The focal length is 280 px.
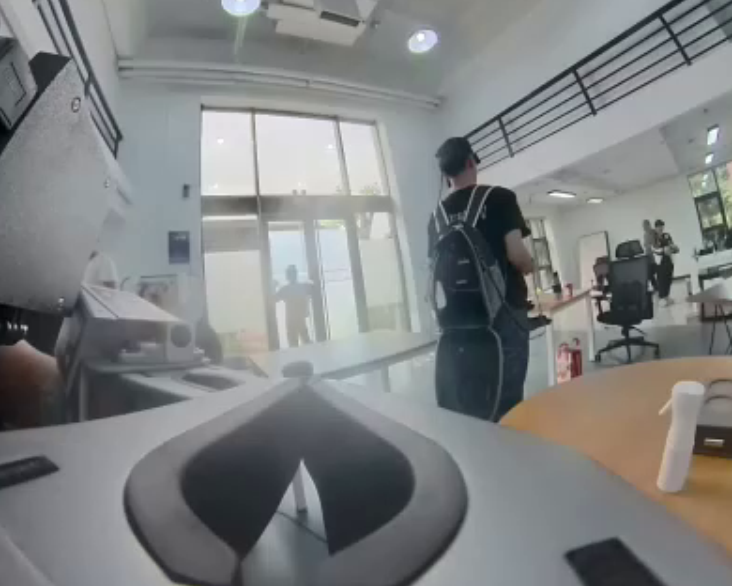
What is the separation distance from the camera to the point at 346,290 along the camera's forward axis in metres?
6.56

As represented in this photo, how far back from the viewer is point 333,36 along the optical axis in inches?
175.19

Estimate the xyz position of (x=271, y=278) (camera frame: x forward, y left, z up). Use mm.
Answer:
(5620, 1935, 252)

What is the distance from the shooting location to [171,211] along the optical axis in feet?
13.88

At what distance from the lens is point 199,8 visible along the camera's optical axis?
3.20 m

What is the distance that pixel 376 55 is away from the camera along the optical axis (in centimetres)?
603.4

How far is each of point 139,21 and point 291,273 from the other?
629.8 cm

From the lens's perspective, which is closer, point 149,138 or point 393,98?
point 149,138

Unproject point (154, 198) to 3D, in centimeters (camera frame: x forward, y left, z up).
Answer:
(403.6, 382.4, 161.2)

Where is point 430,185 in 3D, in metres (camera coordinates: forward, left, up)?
(7.496, -1.868, 2.898)

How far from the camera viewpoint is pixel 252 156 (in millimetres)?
5312

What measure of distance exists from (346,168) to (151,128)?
460.5cm

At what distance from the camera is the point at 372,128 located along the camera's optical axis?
7.05m

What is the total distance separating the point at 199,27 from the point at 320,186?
4645mm

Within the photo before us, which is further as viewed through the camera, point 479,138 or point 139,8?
point 479,138

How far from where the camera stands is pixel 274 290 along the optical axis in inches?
222.97

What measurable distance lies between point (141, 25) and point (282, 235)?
5539mm

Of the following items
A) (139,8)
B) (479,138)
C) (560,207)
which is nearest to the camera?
(139,8)

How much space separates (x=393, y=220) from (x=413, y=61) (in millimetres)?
4803

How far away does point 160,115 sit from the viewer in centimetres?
393.9

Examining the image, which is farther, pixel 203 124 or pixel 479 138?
pixel 479 138

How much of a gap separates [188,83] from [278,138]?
2422 mm

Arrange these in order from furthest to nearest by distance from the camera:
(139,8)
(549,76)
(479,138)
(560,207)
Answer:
1. (560,207)
2. (479,138)
3. (549,76)
4. (139,8)
